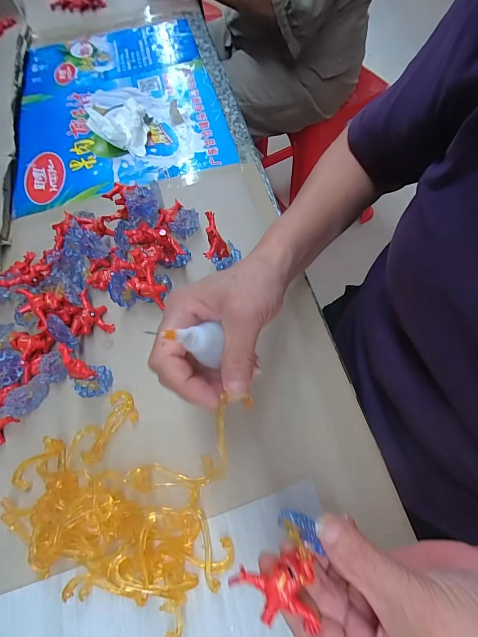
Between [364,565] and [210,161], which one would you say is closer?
[364,565]

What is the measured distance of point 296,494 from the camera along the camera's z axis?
0.255m

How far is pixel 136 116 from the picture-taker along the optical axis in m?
0.440

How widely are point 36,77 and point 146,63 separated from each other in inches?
6.98

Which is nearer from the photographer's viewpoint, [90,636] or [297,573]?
[297,573]

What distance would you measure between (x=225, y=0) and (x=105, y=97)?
346 millimetres

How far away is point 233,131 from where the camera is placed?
0.472 meters

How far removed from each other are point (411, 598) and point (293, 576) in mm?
58

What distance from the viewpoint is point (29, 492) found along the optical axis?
27.7 centimetres

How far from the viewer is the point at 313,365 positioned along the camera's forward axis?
0.303 metres

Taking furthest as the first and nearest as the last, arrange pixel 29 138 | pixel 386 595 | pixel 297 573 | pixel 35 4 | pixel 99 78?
pixel 35 4 → pixel 99 78 → pixel 29 138 → pixel 297 573 → pixel 386 595

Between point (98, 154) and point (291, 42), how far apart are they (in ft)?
1.525

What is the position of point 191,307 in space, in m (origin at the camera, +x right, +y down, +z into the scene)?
(-0.029, -0.007, 0.207)

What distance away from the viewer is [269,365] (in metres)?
0.302

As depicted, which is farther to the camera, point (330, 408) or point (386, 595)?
point (330, 408)

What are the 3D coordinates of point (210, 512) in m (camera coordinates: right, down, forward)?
(-0.022, 0.156, 0.253)

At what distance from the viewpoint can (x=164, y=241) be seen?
331mm

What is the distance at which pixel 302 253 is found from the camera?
0.273 m

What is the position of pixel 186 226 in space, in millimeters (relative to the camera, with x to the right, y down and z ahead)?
(-58, -103, 370)

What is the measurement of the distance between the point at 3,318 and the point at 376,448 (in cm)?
40.6

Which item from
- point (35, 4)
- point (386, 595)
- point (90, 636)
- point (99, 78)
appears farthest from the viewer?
point (35, 4)

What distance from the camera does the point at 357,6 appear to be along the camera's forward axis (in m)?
0.674

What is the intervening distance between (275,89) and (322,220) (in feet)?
2.118
